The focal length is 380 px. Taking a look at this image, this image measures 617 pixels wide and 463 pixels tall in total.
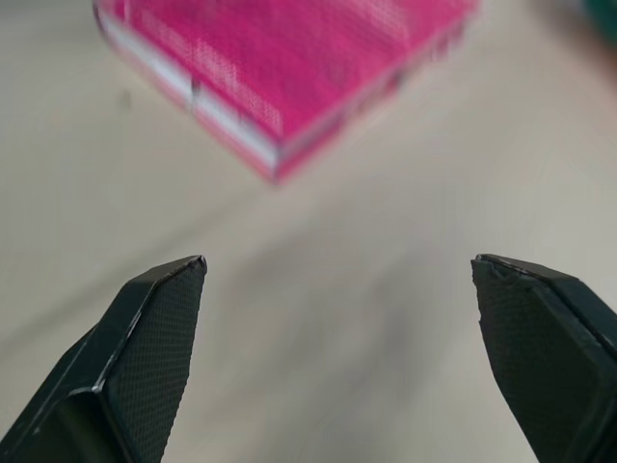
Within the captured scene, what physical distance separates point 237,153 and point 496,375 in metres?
0.150

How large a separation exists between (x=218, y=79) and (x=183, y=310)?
0.137 meters

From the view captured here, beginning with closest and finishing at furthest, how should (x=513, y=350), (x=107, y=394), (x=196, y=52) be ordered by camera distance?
1. (x=107, y=394)
2. (x=513, y=350)
3. (x=196, y=52)

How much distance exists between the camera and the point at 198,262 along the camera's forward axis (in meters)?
0.096

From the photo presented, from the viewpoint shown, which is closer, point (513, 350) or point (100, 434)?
point (100, 434)

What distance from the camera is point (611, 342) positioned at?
0.059 m

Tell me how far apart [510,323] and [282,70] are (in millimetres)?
165

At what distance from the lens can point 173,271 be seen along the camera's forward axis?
8.3cm

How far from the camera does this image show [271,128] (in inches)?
6.99

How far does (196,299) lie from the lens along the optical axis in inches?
3.68

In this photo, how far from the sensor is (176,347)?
0.080 metres

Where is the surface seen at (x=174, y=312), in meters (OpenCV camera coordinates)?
(-0.027, 0.017, 0.079)

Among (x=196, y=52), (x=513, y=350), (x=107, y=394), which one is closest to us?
(x=107, y=394)

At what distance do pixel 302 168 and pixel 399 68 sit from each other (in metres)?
0.095

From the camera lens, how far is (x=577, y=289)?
0.069 metres

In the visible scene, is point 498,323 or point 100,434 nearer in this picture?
point 100,434

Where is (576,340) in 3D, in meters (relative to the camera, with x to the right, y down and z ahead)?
(0.045, 0.018, 0.062)

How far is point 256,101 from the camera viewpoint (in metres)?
0.184

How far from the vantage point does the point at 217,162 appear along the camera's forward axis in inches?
7.35

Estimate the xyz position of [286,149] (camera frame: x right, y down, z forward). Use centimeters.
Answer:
(-0.8, -3.9, 18.3)

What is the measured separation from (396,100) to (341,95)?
49 millimetres

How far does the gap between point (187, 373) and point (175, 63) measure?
160 millimetres
